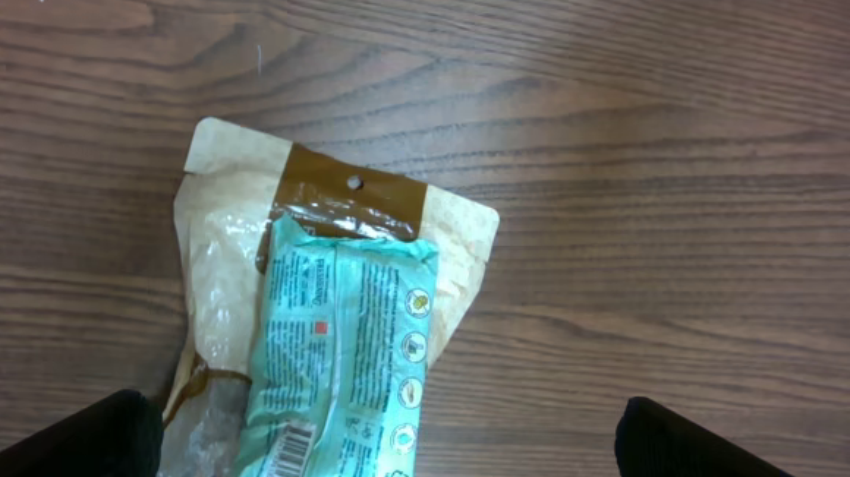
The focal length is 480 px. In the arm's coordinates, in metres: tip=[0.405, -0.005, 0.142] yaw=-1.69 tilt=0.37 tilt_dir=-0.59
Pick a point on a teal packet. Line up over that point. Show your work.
Teal packet: at (330, 432)
Where the gripper would land: (335, 301)
Gap right in the picture: about -0.004 m
Gap up in the picture: about -0.055 m
Picture right, in the arm's axes = (cos(yaw), sin(yaw)) = (cos(-1.69), sin(-1.69)) = (-0.119, -0.993)
Picture up, in the arm's axes = (-sin(yaw), cos(yaw)) = (0.993, -0.119)
Move = gap right * picture right + gap up * picture up = -0.004 * (-0.119, -0.993) + (-0.055) * (0.993, -0.119) = (-0.054, 0.011) m
New position = tip + move = (0.405, -0.005) + (-0.054, 0.011) = (0.351, 0.006) m
Length of the move = sqrt((-0.054)^2 + 0.011^2) = 0.055 m
Lined up before the move (within 0.02 m)? 0.055 >= 0.02, so no
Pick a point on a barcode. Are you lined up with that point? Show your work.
Barcode: at (290, 448)
Where the gripper would land: (335, 301)
Gap right in the picture: about -0.020 m
Gap up in the picture: about -0.060 m
Picture right, in the arm's axes = (cos(yaw), sin(yaw)) = (cos(-1.69), sin(-1.69)) = (-0.119, -0.993)
Picture up, in the arm's axes = (-sin(yaw), cos(yaw)) = (0.993, -0.119)
Move = gap right * picture right + gap up * picture up = -0.020 * (-0.119, -0.993) + (-0.060) * (0.993, -0.119) = (-0.057, 0.027) m
New position = tip + move = (0.405, -0.005) + (-0.057, 0.027) = (0.348, 0.022) m
Length of the move = sqrt((-0.057)^2 + 0.027^2) = 0.063 m
Lined up (within 0.02 m)? 0.063 >= 0.02, so no
